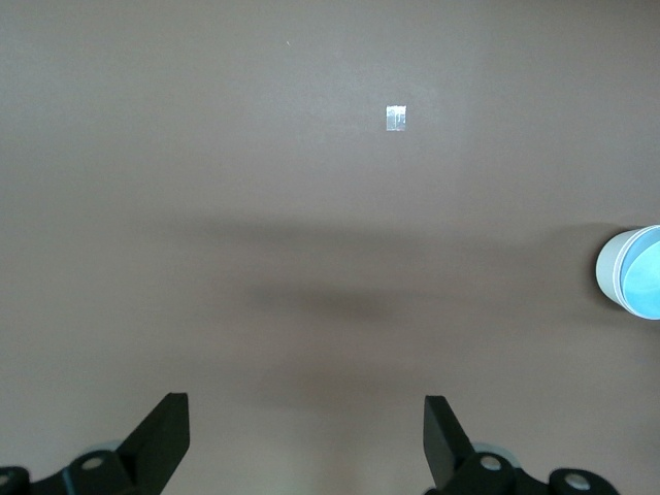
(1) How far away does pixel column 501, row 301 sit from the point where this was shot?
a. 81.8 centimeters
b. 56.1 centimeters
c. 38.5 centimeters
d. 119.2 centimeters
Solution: b. 56.1 centimeters
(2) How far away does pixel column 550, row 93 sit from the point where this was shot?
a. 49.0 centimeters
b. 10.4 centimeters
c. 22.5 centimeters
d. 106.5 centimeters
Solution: a. 49.0 centimeters
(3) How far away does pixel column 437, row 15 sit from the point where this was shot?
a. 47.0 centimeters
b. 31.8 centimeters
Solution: a. 47.0 centimeters
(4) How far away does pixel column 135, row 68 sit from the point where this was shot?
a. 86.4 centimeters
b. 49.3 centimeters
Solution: b. 49.3 centimeters
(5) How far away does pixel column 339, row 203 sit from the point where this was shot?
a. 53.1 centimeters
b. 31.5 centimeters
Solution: a. 53.1 centimeters
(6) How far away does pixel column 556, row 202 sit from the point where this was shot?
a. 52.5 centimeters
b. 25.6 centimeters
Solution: a. 52.5 centimeters
